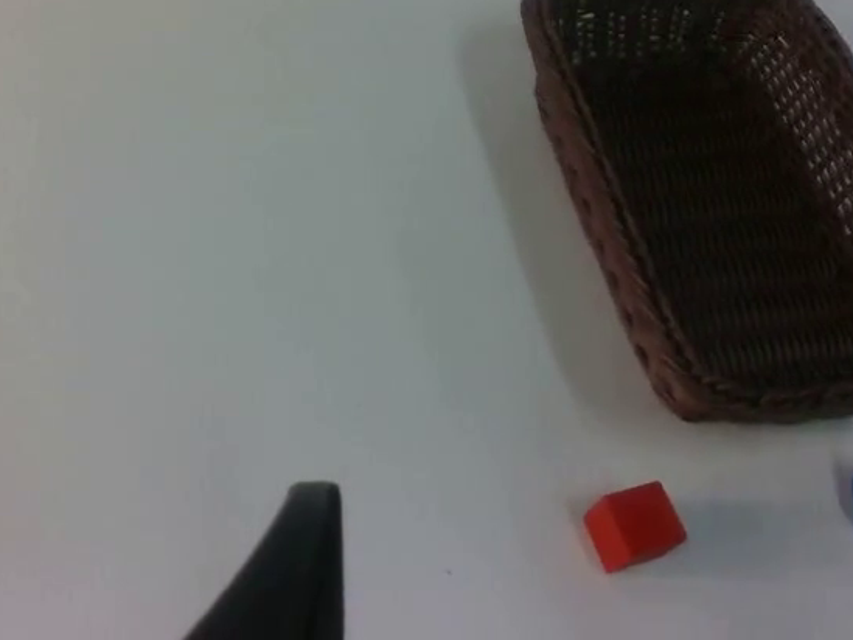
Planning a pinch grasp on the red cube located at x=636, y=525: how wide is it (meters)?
It measures about 0.04 meters.
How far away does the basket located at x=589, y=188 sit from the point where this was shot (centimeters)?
Its depth is about 52 centimeters.
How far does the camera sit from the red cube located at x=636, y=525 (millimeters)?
Around 422 millimeters.
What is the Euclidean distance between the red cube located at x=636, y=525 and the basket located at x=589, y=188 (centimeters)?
Somewhere around 19 centimeters.
